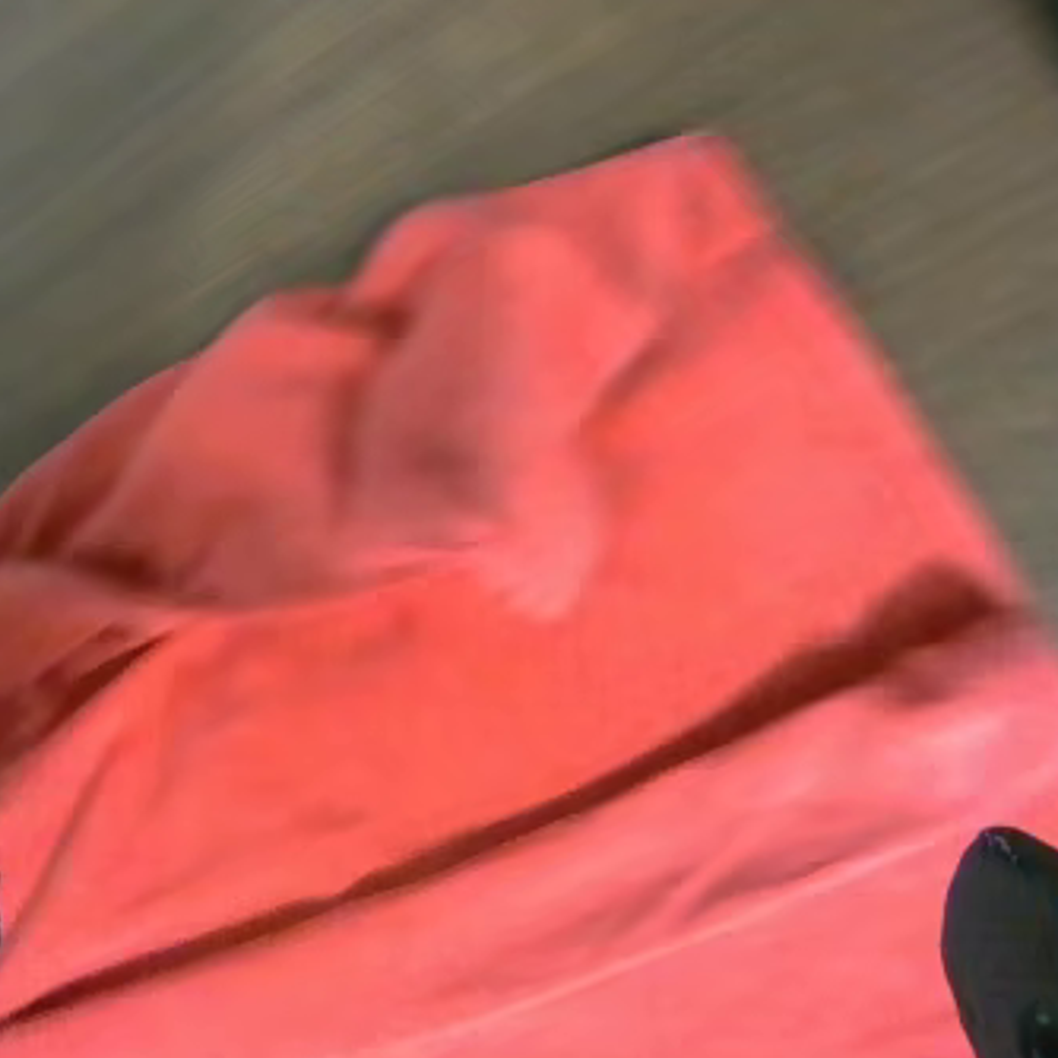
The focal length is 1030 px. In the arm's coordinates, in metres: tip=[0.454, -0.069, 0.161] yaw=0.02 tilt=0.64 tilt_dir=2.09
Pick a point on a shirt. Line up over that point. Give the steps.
Shirt: at (511, 663)
Where the gripper would land: (703, 726)
Error right in the image ~ -0.050 m
Error up in the image ~ 0.015 m
Image right, in the arm's axes = (cos(yaw), sin(yaw)) = (cos(0.02), sin(0.02)) = (1.000, 0.020)
Image up, in the arm's axes = (-sin(yaw), cos(yaw)) = (-0.020, 1.000)
Move = error right * image right + error up * image up = -0.050 * (1.000, 0.020) + 0.015 * (-0.020, 1.000) = (-0.050, 0.014) m
New position = tip + move = (0.454, -0.069) + (-0.050, 0.014) = (0.404, -0.055) m
Distance to move = sqrt((-0.050)**2 + 0.014**2) = 0.052 m
Lined up before moving (within 0.02 m)? 0.052 >= 0.02, so no
